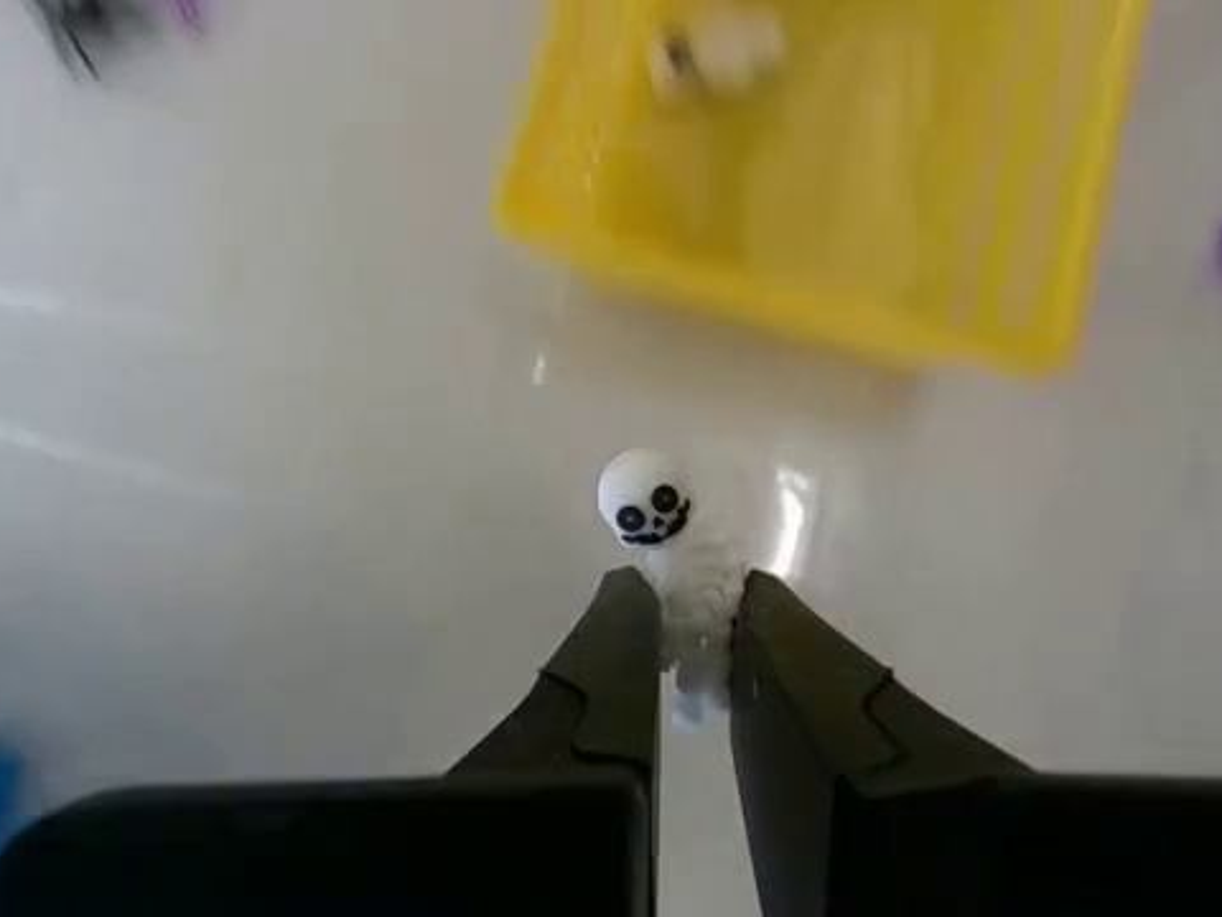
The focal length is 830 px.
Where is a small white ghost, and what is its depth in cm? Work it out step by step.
Location: (688, 559)
Edges: (639, 449), (727, 688)
Size in pixels = √((727 − 639)² + (688 − 449)²) = 255 px
True size ≈ 3.1 cm
Distance = focal length × true size ÷ size in pixels = 830 × 3.1 ÷ 255 = 10.1 cm
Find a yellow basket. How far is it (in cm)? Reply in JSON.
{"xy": [856, 207], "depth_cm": 21.0}
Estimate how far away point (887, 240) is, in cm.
20.8
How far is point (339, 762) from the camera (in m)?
0.20
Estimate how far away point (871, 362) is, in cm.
21.0
